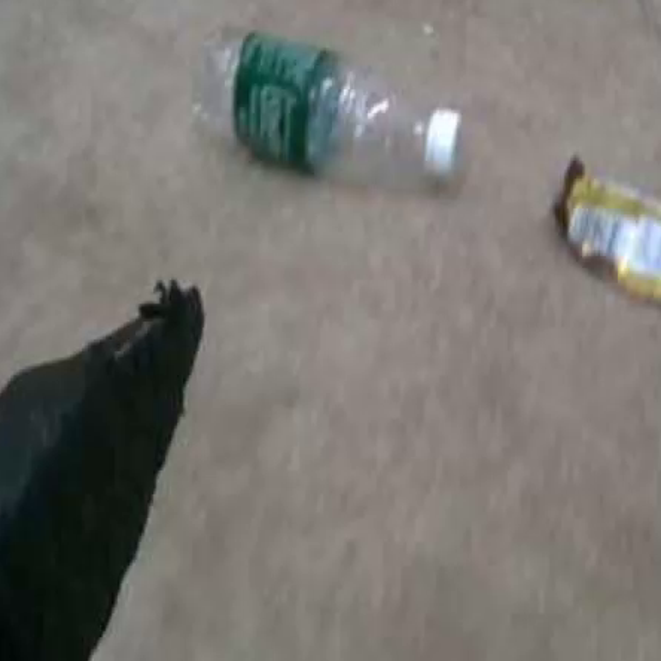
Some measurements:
the green label width across (centimetres)	6.6
